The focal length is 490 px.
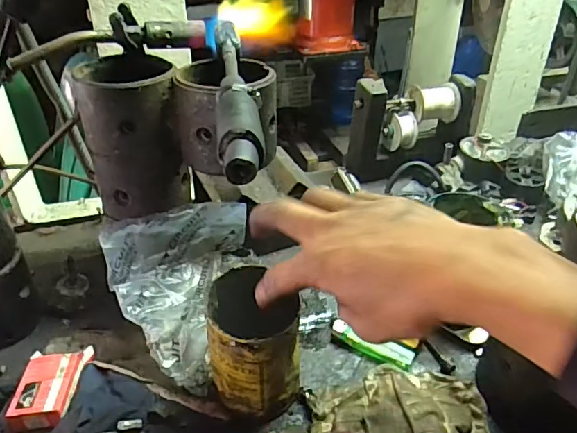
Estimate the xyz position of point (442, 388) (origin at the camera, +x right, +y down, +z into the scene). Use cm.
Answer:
(13.3, 14.8, 42.8)

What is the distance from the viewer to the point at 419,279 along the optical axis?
0.258 metres

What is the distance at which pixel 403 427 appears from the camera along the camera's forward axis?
0.368 m

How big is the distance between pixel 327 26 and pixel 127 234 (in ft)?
1.979

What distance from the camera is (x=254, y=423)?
41.8cm

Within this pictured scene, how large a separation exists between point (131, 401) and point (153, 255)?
140mm

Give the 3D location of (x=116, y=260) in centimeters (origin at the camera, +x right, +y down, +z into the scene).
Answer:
(-16.1, 4.1, 45.8)

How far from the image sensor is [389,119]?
0.683 m

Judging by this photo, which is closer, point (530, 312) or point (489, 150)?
point (530, 312)

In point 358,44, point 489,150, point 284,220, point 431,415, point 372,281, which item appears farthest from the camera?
point 358,44

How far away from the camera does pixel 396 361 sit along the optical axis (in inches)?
17.71

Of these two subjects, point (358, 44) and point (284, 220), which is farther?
point (358, 44)

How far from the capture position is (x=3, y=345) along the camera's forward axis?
0.465m

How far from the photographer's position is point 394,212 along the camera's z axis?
297 millimetres

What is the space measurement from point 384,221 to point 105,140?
268 mm

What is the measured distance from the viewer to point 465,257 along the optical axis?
0.247 meters

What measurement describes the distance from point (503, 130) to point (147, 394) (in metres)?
0.848

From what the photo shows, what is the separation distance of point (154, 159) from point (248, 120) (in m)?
0.158

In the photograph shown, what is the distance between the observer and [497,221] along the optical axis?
1.593ft

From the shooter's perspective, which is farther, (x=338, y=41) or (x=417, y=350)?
(x=338, y=41)

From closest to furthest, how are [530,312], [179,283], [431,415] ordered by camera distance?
[530,312] → [431,415] → [179,283]

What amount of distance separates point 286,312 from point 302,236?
0.067 meters

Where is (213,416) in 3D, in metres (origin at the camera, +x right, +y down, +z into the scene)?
(-0.064, 0.169, 0.416)
